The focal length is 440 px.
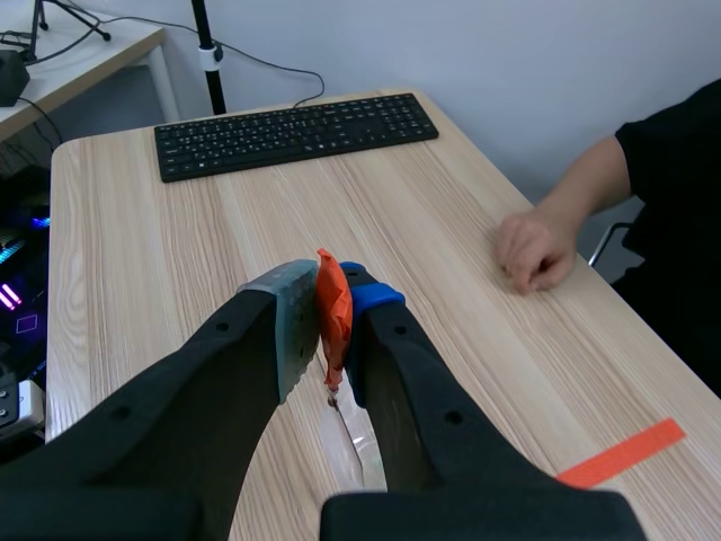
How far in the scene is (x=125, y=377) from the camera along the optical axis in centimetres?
41.5

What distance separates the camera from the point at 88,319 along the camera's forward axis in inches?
17.81

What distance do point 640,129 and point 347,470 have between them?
1.890 ft

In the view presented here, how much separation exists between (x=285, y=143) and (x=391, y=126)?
169 mm

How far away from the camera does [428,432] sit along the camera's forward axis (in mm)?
64

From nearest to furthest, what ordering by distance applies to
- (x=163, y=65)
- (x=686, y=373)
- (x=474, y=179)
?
1. (x=686, y=373)
2. (x=474, y=179)
3. (x=163, y=65)

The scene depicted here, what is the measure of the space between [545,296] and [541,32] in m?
0.441

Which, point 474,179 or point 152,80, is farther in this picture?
point 152,80

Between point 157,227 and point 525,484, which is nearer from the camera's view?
point 525,484

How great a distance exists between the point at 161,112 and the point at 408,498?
4.039 feet

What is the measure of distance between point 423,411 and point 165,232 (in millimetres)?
539

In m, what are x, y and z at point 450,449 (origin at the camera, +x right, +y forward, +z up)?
(0.011, 0.061, -0.025)

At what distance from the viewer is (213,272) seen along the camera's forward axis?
0.501m

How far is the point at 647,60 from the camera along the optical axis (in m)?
0.666

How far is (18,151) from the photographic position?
3.012ft

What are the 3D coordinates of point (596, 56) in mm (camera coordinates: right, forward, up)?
(358, 681, 331)

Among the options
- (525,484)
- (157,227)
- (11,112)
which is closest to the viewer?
(525,484)

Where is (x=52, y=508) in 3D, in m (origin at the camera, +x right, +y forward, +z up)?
(-0.032, 0.044, -0.025)

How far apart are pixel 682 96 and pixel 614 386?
52.6 cm

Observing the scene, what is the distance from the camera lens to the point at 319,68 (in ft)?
2.731

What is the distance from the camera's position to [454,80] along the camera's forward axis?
76.9 cm

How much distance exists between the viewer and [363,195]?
601 mm

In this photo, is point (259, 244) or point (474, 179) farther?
point (474, 179)
